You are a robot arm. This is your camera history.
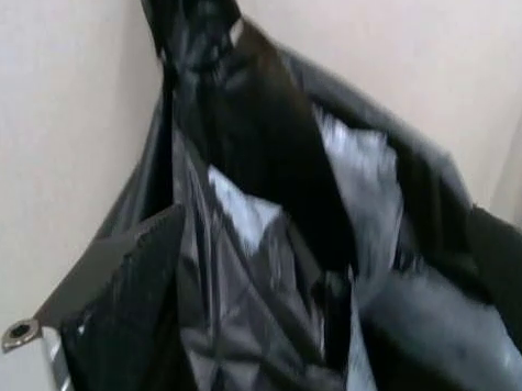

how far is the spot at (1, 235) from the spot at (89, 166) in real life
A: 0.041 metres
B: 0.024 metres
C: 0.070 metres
C
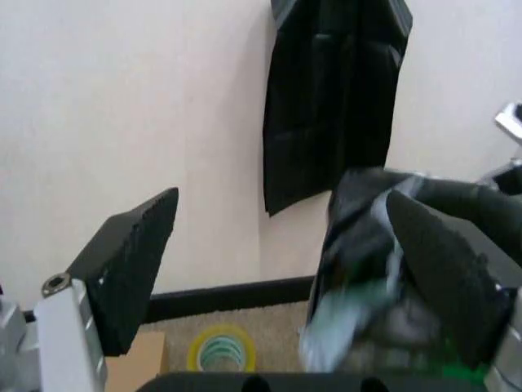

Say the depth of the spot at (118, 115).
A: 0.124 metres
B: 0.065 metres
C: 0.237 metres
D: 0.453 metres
D
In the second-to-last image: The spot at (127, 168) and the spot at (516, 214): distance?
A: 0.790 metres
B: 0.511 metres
A
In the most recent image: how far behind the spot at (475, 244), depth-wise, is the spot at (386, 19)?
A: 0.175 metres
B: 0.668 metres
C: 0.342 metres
C
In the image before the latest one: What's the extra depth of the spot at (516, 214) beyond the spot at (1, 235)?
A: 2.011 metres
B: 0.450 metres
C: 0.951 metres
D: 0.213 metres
B
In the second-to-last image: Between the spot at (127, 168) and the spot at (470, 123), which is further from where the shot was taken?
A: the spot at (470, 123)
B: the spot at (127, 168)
A
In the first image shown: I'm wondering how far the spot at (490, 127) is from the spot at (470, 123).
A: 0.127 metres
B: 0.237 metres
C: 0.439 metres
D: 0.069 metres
D
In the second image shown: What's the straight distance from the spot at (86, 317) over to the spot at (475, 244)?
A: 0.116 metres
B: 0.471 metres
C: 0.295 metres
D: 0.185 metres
A
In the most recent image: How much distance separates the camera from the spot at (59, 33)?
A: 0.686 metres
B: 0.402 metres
B
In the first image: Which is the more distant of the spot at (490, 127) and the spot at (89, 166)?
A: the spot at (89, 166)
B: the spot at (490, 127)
B
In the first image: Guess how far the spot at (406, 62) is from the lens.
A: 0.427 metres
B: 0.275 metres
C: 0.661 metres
A
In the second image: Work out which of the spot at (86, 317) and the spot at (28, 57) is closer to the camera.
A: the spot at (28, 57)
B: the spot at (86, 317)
B
